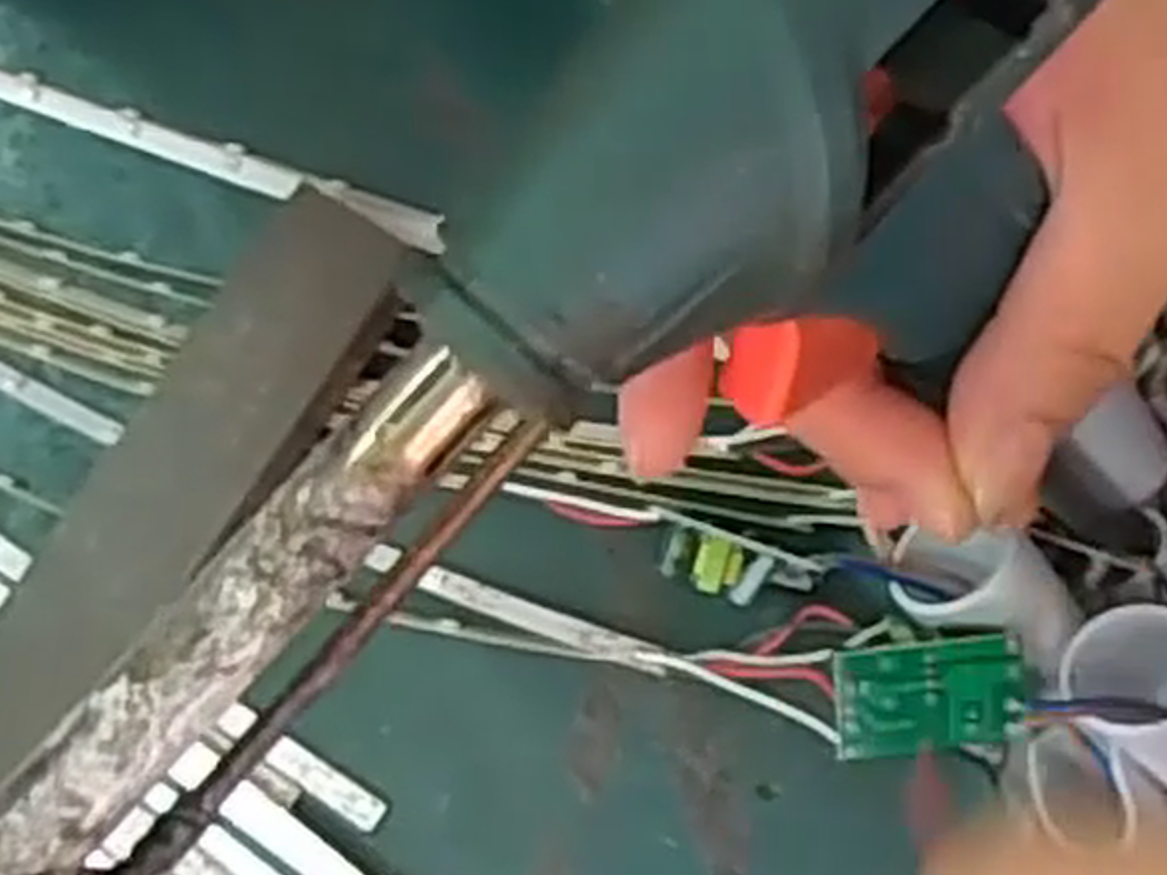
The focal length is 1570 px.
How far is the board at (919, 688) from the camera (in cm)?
28.6
